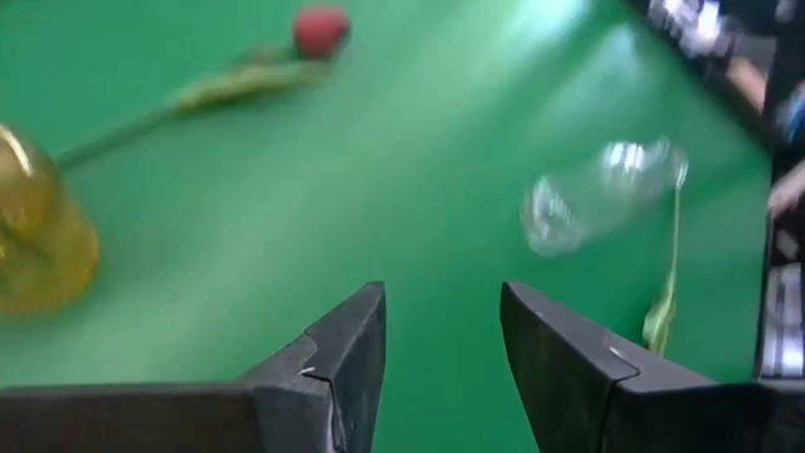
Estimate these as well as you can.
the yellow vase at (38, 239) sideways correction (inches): left 7
